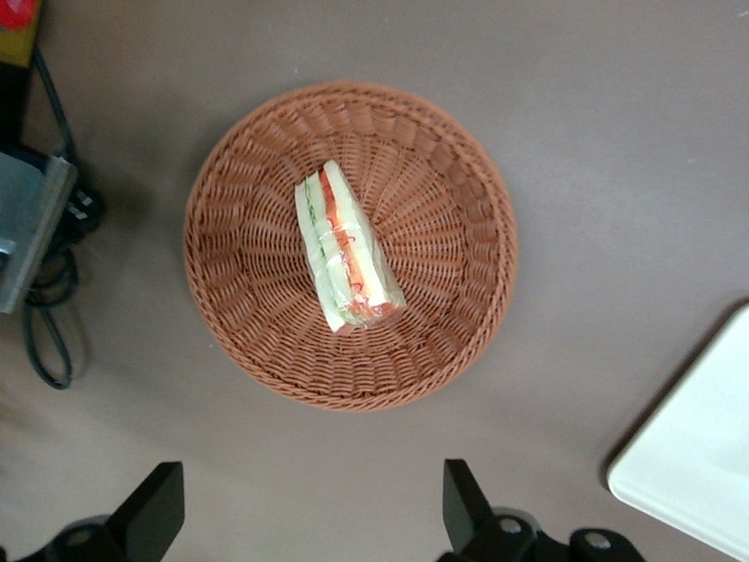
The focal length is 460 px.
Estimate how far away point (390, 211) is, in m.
0.423
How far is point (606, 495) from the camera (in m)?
0.518
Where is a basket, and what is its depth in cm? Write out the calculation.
Location: (430, 190)
Edge pixels: (185, 246), (516, 246)
Size in pixels = 516 - 185 = 331 px
Actual size ≈ 29.1 cm
Depth = focal length · actual size / size in pixels = 460 · 29.1 / 331 = 40.4 cm
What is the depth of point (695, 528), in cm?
52.1
